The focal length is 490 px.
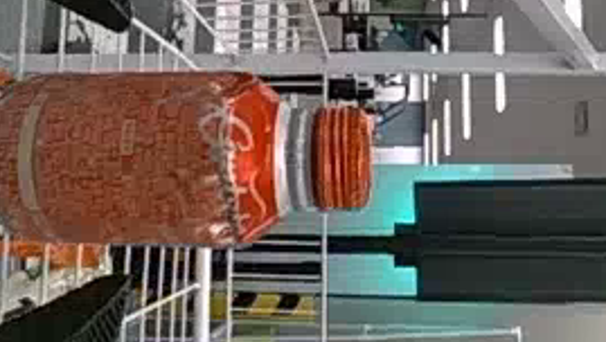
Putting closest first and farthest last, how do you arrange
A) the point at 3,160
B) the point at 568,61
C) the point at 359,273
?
the point at 3,160
the point at 568,61
the point at 359,273

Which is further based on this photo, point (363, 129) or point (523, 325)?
point (523, 325)

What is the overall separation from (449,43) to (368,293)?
7808mm

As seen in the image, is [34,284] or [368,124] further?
[34,284]

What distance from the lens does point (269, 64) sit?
41.0 cm

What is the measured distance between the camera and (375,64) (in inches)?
15.54

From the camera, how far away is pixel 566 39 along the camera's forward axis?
1.001 ft

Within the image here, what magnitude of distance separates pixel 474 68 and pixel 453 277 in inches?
40.09

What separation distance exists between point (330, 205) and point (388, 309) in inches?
75.48

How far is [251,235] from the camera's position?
0.563 ft

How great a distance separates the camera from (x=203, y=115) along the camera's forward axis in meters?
0.157

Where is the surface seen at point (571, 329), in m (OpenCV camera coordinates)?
(1.048, 0.621, 1.874)

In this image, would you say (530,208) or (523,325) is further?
(523,325)

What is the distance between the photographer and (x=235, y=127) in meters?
0.157

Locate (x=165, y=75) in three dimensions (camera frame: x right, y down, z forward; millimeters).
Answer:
(-49, -34, 175)

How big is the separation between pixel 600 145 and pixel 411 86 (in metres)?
6.324

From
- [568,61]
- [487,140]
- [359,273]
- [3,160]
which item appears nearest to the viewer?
[3,160]

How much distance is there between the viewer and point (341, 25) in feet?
26.659

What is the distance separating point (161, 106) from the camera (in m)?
0.160

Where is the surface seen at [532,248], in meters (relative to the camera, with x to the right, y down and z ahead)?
(0.590, 0.199, 1.230)

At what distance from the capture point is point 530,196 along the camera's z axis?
1264mm

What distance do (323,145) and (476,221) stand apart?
123.2 centimetres

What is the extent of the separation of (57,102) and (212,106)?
55 mm
